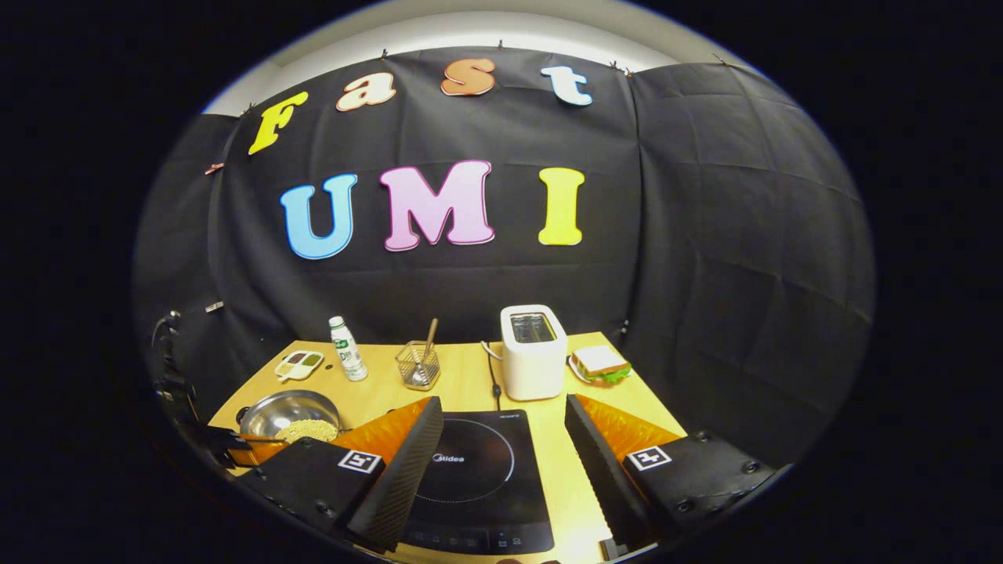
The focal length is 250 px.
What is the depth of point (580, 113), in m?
0.779
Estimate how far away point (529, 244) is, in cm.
89.6
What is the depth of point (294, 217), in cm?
65.5
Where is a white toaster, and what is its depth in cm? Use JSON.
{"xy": [533, 352], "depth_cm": 46.7}
